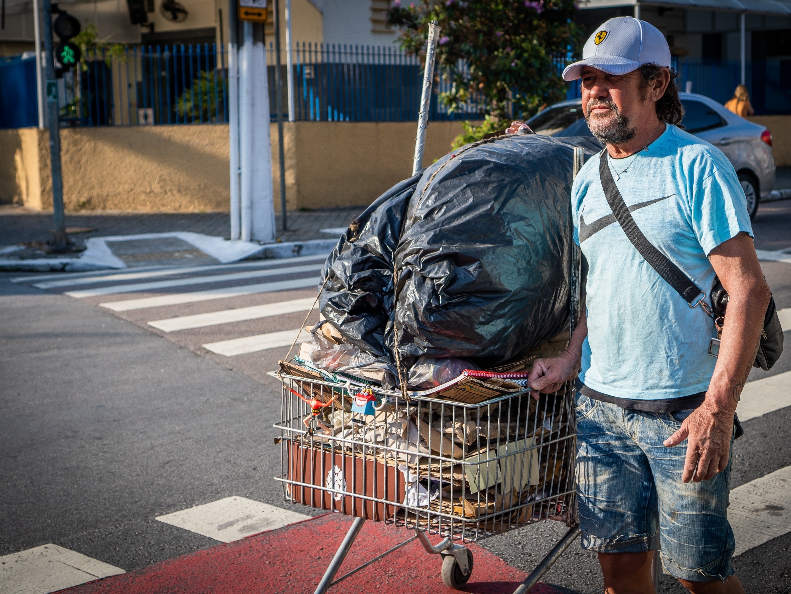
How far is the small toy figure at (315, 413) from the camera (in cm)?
258.4
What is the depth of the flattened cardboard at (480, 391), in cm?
232.6
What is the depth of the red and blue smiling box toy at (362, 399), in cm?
242.8
